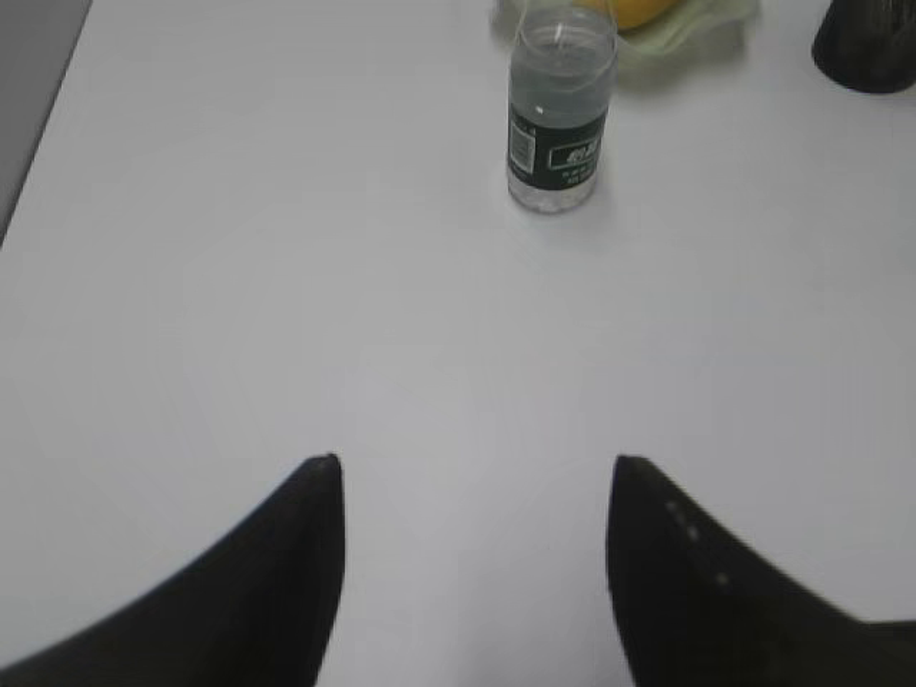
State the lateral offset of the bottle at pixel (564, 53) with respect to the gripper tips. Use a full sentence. To line the gripper up with the bottle at pixel (564, 53), it needs to move 0.051 meters to the right.
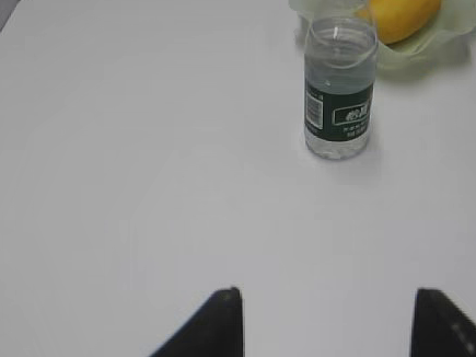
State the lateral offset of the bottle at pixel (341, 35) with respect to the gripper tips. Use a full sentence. To line the gripper up with the bottle at pixel (341, 35), it needs to move 0.016 meters to the right.
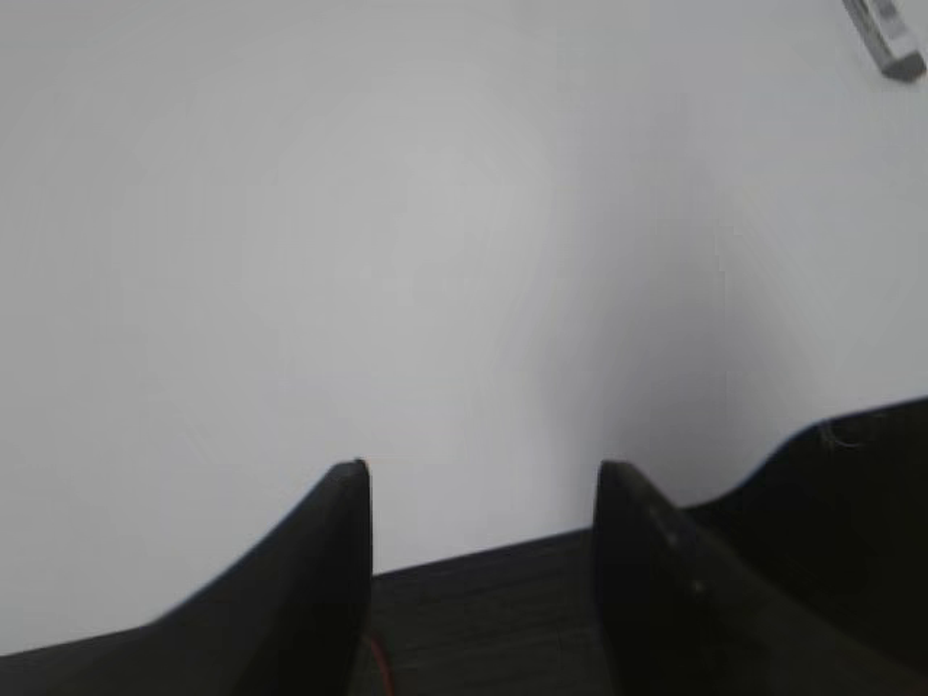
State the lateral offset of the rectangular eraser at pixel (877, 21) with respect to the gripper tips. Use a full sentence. To line the gripper up with the rectangular eraser at pixel (877, 21), it needs to move 0.160 meters to the right.
